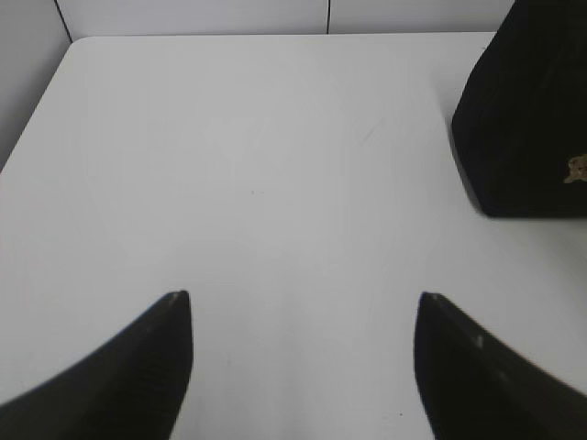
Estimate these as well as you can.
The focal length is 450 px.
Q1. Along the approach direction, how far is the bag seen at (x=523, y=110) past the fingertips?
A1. 0.276 m along the approach axis.

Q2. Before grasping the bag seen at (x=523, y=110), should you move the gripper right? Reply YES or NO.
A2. YES.

